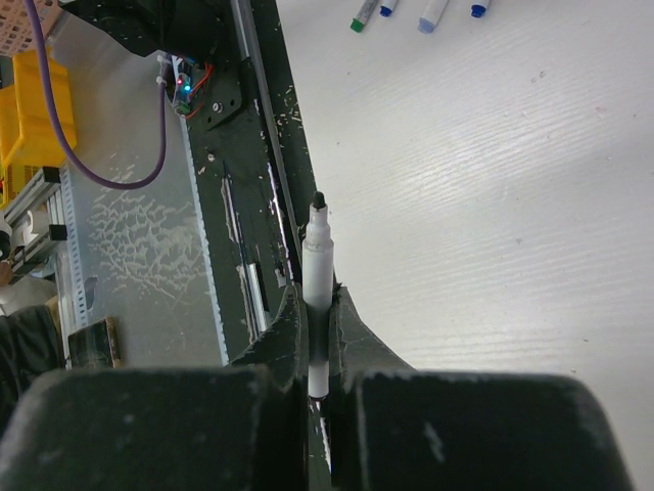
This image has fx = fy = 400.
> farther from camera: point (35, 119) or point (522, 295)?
My answer is point (35, 119).
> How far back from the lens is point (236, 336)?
42.2 cm, roughly.
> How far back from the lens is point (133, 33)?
The camera is 35.2 cm from point (133, 33).
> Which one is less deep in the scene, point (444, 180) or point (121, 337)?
Point (444, 180) sits closer.
